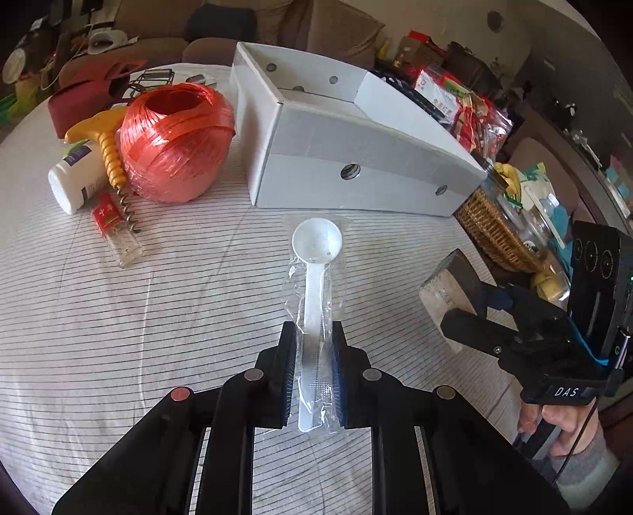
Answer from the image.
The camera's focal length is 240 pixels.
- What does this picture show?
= A black gripper is at a white scoop in clear plastic on a striped table, with an open box, a ball of red twine and other items around it, and a hand holding another black device at the right.
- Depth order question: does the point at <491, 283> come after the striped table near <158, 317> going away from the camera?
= yes
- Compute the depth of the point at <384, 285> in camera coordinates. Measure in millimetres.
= 218
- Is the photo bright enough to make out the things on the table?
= Yes, the table is well lit.
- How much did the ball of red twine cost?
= Can't tell from the photo.
